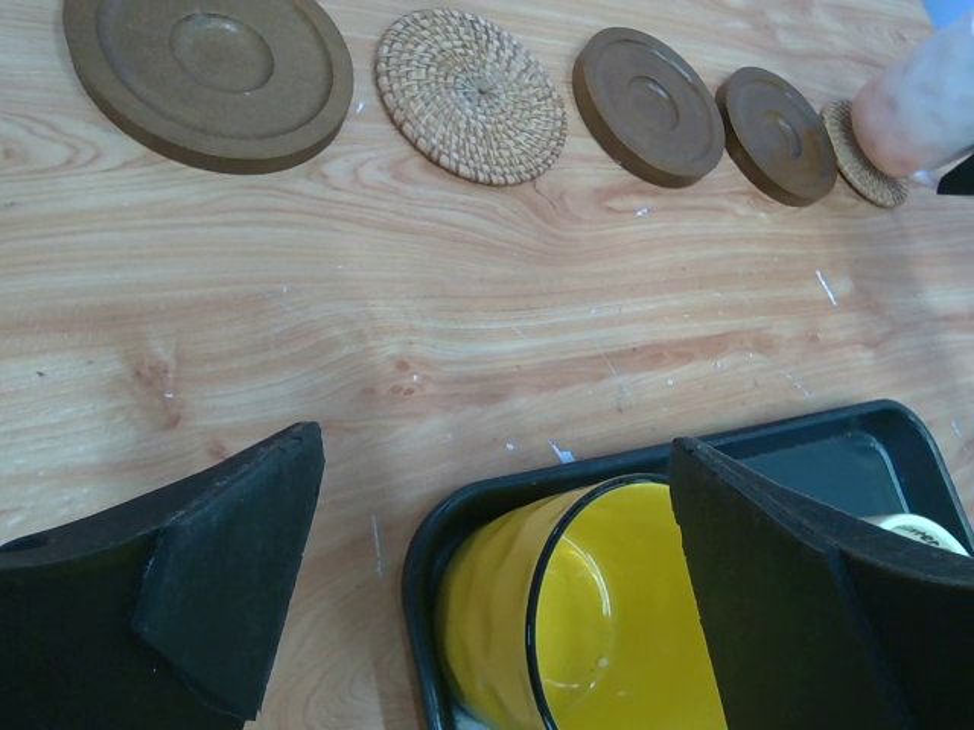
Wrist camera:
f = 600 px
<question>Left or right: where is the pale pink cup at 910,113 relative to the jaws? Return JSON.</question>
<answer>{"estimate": "right"}</answer>
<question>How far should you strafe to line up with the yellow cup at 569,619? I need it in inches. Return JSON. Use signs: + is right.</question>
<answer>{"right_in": 1.2}</answer>
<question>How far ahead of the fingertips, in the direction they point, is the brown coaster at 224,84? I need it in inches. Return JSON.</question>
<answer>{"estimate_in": 6.5}</answer>
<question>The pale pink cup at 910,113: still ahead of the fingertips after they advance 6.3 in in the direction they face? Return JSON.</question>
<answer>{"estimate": true}</answer>
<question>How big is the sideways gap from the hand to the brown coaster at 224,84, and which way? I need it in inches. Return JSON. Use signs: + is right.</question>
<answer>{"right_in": -4.6}</answer>
